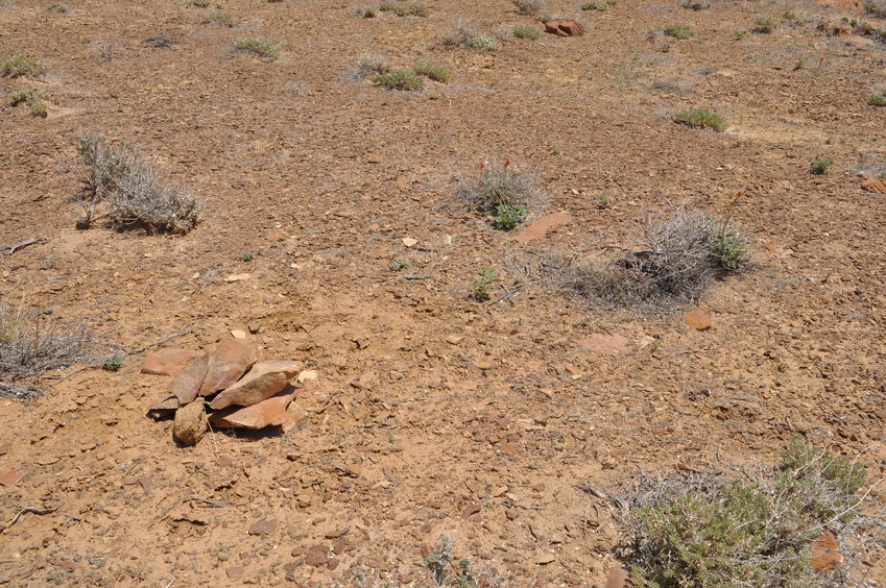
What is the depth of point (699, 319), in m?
4.254
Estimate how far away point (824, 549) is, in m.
2.742
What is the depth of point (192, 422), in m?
3.242
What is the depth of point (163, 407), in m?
3.410
